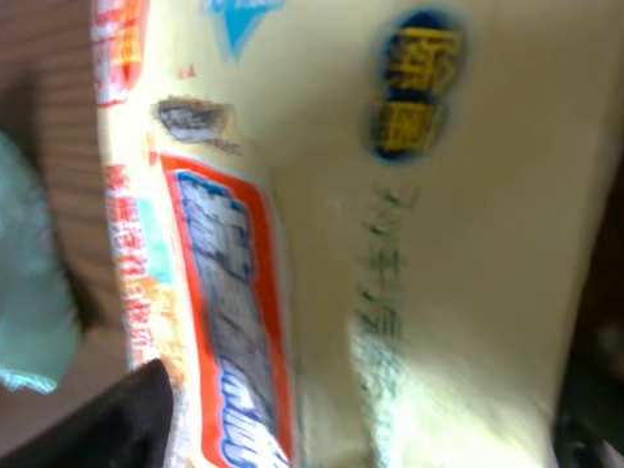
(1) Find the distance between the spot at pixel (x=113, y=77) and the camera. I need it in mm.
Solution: Its depth is about 145 mm.
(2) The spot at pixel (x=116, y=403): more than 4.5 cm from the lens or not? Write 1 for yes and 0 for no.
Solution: 1
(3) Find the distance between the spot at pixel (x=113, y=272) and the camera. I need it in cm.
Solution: Approximately 17.5 cm.
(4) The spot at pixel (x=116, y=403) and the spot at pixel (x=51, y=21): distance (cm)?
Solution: Best guess: 14.7 cm.
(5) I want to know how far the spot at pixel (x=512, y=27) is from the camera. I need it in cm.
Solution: 7.9 cm or so.
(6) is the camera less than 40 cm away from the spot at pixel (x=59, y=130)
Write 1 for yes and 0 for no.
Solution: 1
